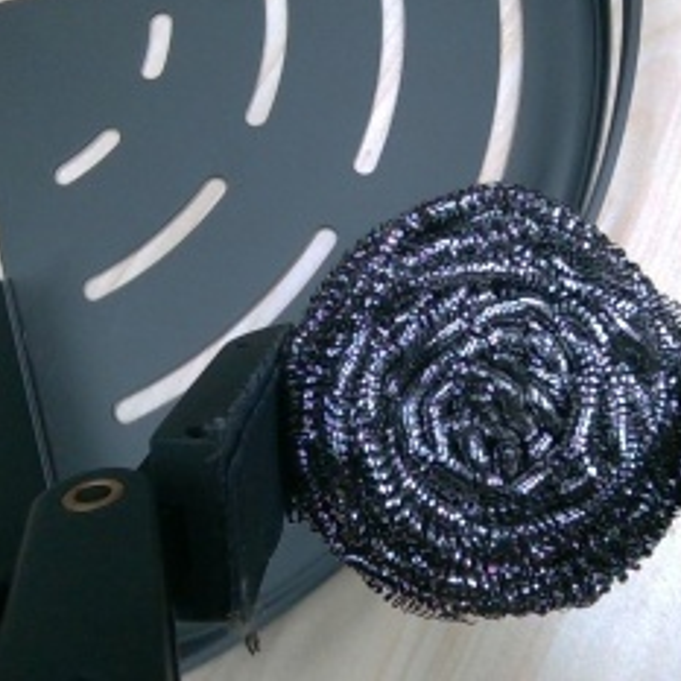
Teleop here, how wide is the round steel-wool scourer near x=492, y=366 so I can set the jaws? 5.6 cm
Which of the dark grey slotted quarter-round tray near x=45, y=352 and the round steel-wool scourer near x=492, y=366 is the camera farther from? the dark grey slotted quarter-round tray
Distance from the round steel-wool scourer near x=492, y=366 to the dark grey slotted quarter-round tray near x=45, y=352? 17.2 cm
